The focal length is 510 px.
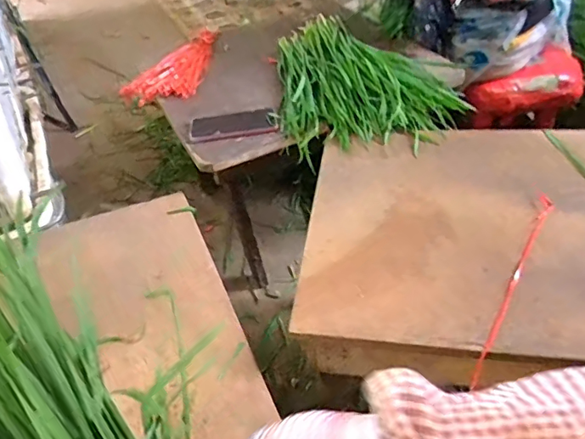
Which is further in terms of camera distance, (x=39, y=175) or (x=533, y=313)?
(x=39, y=175)

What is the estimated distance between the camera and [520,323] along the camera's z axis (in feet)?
2.029

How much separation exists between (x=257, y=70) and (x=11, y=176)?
1.848 feet

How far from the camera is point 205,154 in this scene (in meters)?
0.931

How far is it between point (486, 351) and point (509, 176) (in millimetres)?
339

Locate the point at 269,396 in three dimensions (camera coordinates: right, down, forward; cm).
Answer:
(-2.8, 21.2, 61.1)

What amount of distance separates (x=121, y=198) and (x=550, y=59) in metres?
1.294

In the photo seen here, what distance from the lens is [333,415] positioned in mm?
352

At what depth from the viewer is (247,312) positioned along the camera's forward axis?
1163mm

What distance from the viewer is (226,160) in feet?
2.998

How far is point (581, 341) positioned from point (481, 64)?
2.653 ft

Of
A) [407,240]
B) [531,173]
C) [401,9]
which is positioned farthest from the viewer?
[401,9]

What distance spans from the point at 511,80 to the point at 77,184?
1342 mm

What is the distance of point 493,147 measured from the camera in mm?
872

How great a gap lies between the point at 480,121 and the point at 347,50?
420 millimetres

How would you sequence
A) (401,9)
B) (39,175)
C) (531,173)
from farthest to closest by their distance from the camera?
(401,9), (39,175), (531,173)

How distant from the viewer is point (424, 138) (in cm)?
93.3

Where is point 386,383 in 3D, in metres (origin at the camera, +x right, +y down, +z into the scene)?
(0.060, 0.104, 0.329)

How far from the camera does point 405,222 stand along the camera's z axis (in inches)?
29.78

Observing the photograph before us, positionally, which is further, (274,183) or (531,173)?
(274,183)

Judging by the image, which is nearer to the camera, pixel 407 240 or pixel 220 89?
pixel 407 240

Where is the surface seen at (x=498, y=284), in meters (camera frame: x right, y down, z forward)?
(0.260, 0.082, 0.658)

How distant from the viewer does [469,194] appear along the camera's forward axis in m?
0.788
